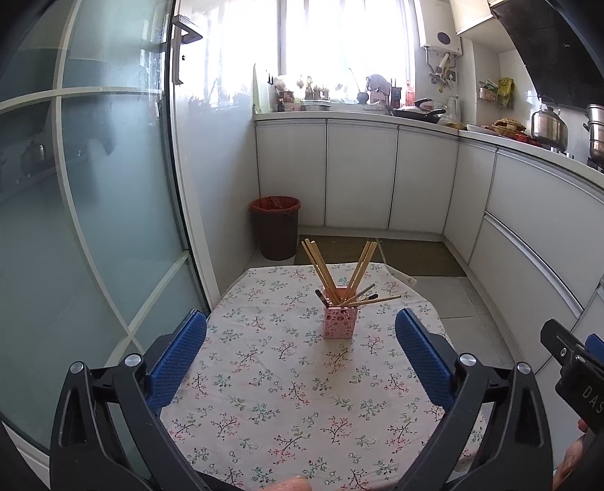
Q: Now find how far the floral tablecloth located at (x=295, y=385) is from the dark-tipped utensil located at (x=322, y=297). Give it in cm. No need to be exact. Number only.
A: 20
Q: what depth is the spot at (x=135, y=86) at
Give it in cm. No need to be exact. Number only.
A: 25
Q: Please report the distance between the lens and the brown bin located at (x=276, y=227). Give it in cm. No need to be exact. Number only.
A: 118
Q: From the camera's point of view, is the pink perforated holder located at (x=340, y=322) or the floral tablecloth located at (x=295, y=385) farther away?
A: pink perforated holder
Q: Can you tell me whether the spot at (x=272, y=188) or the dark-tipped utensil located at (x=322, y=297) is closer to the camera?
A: dark-tipped utensil located at (x=322, y=297)
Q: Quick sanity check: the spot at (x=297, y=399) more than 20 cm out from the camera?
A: Yes.
